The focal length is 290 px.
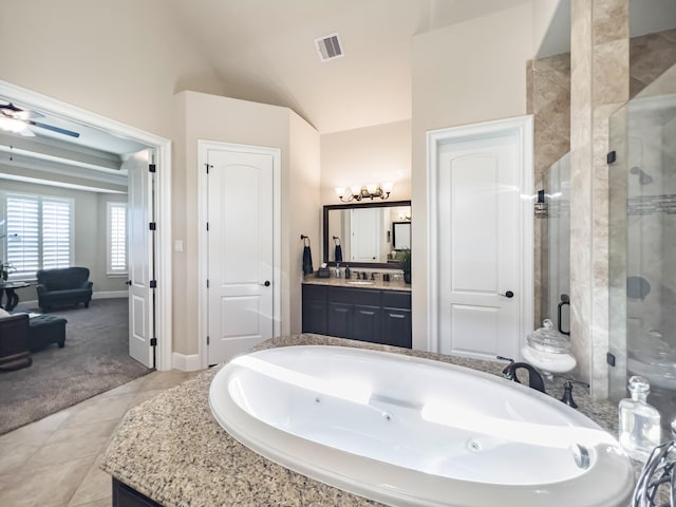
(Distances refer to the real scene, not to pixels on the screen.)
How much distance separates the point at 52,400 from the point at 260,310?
1.83 meters

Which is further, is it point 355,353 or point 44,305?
point 44,305

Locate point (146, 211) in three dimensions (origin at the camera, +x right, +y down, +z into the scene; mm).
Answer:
(-1997, -435, 3047)

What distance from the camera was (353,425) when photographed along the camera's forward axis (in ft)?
5.18

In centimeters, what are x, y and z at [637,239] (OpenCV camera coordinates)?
(131, -6, 128)

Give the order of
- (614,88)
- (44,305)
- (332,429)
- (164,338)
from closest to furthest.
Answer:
(614,88)
(332,429)
(164,338)
(44,305)

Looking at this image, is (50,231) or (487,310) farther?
(50,231)

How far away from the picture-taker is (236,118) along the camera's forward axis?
312 centimetres

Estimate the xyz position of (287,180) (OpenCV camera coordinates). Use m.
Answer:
(-0.56, -0.82, 3.29)

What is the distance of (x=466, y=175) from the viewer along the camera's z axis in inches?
101

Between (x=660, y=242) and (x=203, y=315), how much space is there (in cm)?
341

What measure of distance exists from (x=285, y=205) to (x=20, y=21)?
7.42 feet

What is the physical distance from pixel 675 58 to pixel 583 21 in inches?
54.7

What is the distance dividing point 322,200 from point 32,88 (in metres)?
2.79

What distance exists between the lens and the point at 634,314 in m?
1.25

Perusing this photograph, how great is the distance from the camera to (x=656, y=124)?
4.29 feet

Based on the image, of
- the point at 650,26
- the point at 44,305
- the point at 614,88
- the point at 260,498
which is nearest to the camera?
the point at 260,498

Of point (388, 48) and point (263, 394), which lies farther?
point (388, 48)

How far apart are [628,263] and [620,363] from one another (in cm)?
42

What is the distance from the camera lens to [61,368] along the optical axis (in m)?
3.07

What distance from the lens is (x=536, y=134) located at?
228 centimetres

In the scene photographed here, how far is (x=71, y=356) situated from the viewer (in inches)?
134

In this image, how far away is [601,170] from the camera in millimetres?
1230
